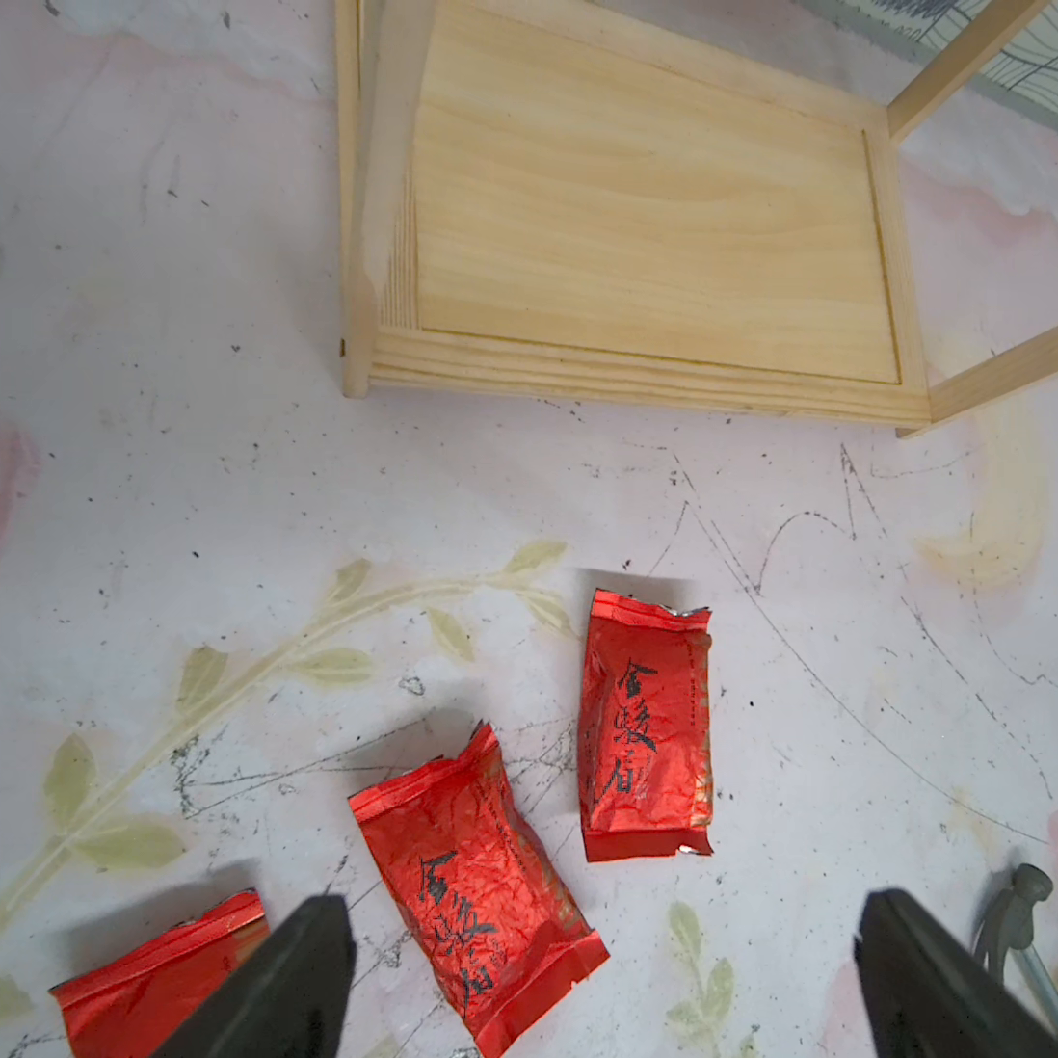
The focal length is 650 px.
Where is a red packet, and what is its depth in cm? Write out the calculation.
Position in the image: (512, 945)
Edges: (418, 769), (545, 1011)
Span in pixels = √((545 - 418)² + (1011 - 769)²) = 273 px
Physical span ≈ 9.3 cm
Distance = focal length × physical span / span in pixels = 650 × 9.3 / 273 = 22.1 cm
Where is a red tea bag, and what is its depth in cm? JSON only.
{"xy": [126, 1005], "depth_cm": 19.3}
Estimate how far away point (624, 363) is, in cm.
28.3
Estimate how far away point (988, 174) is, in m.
0.451
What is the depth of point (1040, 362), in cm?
30.1
